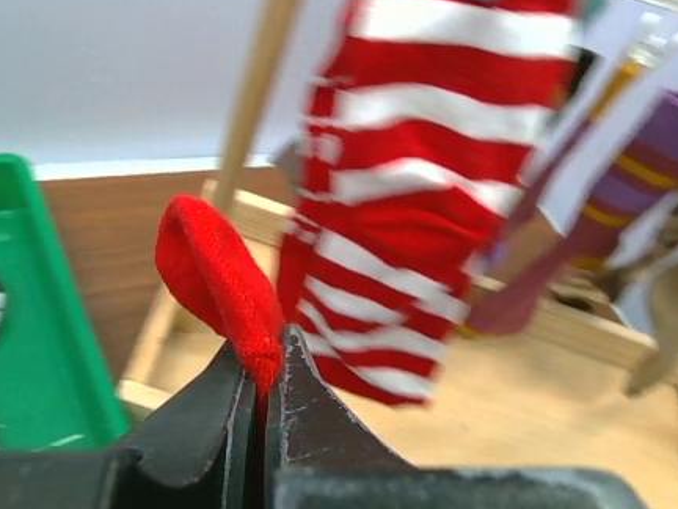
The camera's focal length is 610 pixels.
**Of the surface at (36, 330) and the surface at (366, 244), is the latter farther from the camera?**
No

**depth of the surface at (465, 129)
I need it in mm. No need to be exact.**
223 millimetres

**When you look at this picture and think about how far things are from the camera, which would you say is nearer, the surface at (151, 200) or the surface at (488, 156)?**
The surface at (488, 156)

